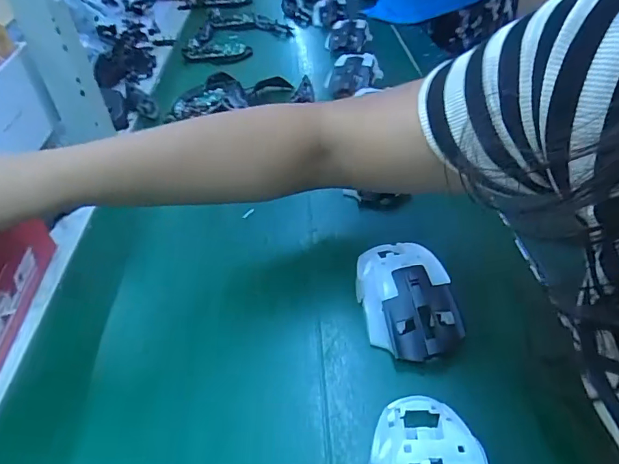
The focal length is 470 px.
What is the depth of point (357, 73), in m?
0.635
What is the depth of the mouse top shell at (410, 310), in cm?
35.3
